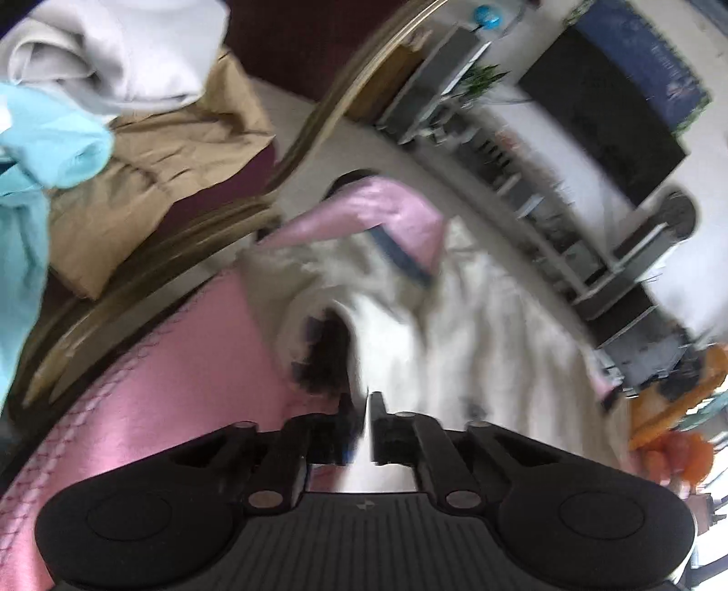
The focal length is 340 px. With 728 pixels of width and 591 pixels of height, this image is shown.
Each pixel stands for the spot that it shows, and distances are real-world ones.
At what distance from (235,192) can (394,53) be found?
2.023 metres

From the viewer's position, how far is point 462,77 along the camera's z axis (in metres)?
1.707

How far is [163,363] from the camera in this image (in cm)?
16.4

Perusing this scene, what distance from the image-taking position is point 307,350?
19.4cm

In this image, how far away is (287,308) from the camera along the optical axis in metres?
0.230

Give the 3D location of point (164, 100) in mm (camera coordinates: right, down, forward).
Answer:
(-92, -101, 109)

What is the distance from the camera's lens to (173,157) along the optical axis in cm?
16.5

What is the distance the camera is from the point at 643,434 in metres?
0.415

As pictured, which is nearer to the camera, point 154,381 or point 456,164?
point 154,381

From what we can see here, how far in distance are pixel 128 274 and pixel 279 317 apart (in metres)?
0.105

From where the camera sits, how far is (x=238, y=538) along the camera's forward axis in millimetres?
48

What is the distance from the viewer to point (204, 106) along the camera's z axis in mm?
205

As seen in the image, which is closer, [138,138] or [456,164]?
[138,138]

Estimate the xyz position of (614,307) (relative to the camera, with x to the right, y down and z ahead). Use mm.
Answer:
(1825, -107, 2023)

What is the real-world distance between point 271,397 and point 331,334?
0.052 metres

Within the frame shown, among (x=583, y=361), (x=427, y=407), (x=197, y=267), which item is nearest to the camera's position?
(x=197, y=267)

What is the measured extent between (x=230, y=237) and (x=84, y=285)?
0.429ft

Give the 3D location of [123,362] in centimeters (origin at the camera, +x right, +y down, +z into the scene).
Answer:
(-13.2, 2.2, 14.9)

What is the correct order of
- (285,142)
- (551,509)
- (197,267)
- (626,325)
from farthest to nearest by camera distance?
(626,325)
(285,142)
(197,267)
(551,509)

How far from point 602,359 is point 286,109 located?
2.541 meters

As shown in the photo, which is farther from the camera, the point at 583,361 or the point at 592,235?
the point at 592,235

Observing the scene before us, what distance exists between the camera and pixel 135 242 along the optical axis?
0.483 ft

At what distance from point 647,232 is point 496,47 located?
1.635m
